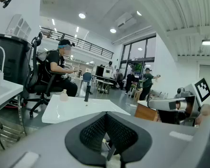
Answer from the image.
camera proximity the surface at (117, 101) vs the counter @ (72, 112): The counter @ (72, 112).
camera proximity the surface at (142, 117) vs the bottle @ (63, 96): The bottle @ (63, 96).
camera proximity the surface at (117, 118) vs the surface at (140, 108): The surface at (117, 118).
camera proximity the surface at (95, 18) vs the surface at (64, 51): The surface at (64, 51).
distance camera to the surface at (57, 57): 89.0 cm.
